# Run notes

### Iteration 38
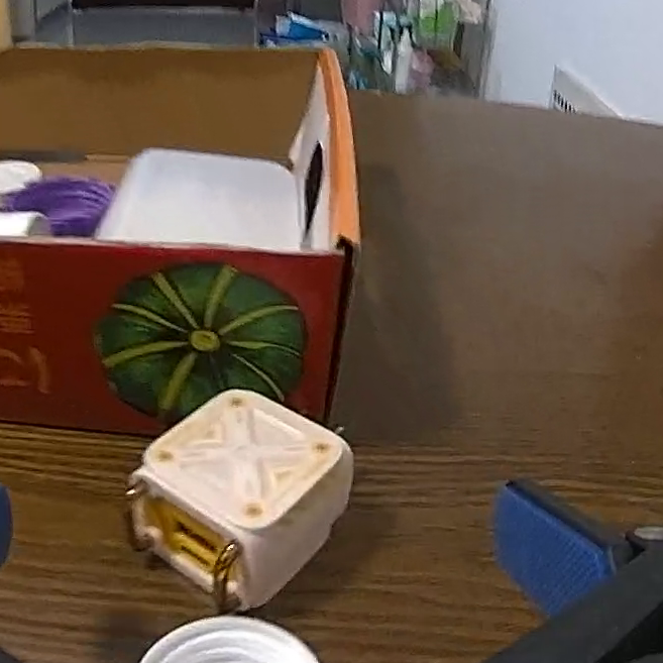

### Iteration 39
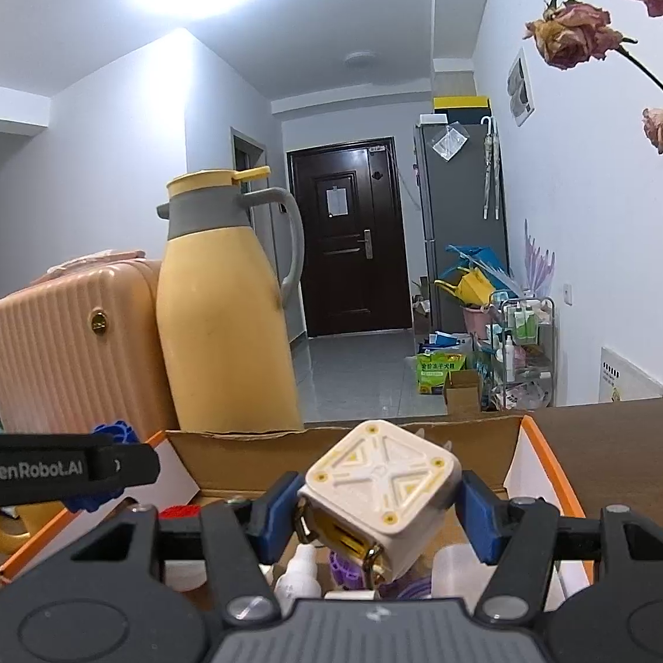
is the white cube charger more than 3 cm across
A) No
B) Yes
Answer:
B
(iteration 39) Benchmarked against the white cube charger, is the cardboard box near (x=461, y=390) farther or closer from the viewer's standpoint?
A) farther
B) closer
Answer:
A
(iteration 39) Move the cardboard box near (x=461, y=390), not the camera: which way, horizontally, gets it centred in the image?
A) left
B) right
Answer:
A
